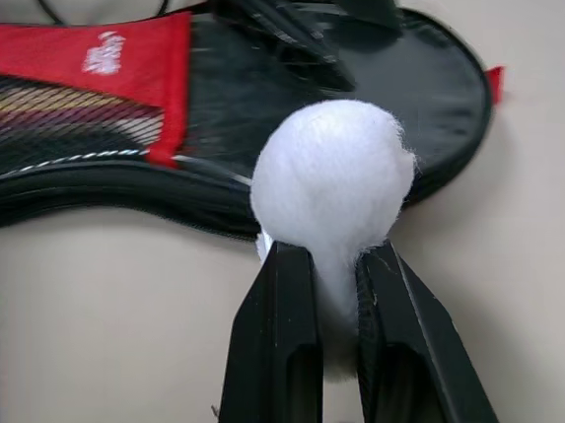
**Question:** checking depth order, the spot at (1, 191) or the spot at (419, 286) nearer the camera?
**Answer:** the spot at (419, 286)

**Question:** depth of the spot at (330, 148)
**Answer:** about 0.075 m

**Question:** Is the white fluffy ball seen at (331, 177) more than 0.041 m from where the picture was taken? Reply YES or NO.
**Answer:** YES

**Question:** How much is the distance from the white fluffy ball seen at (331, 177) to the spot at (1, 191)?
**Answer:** about 0.160 m

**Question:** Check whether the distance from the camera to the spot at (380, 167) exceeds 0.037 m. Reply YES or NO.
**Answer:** YES

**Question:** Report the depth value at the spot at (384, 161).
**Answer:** about 0.076 m

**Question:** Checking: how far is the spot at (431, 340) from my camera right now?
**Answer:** about 0.061 m

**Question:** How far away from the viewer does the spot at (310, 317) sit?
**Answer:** about 0.063 m

